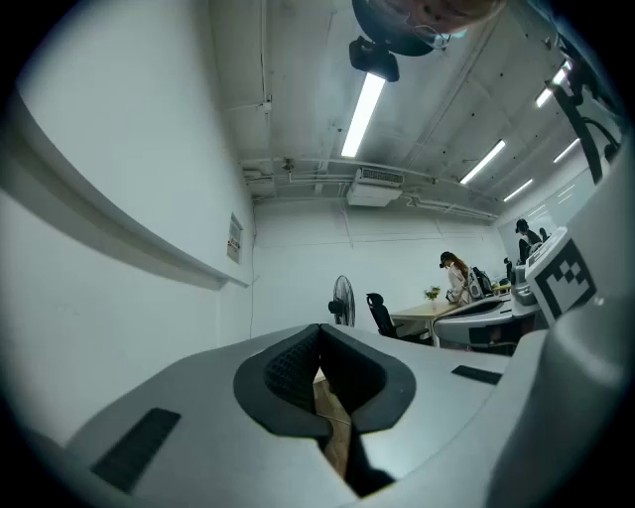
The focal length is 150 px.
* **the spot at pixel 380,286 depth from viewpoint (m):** 2.66
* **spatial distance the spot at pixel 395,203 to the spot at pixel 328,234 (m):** 2.02
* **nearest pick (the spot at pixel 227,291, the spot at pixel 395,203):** spot at pixel 227,291
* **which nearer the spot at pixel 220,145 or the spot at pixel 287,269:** spot at pixel 220,145
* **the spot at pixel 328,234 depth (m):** 2.87
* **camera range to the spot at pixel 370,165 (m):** 2.19
